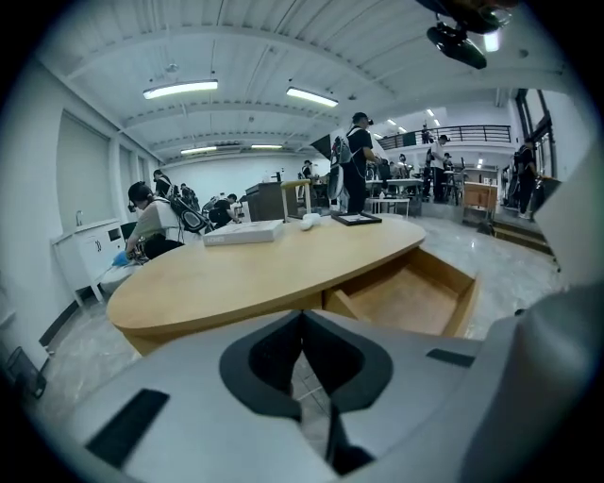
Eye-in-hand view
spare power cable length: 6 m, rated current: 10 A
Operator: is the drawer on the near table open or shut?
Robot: The drawer is open.
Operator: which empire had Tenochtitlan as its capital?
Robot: The Aztec Empire
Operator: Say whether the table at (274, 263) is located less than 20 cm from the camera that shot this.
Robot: no
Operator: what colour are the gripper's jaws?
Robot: Black
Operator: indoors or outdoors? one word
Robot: Indoors
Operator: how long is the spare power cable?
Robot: The spare power cable is 6 m long.
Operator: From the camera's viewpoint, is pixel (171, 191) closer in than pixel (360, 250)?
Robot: no
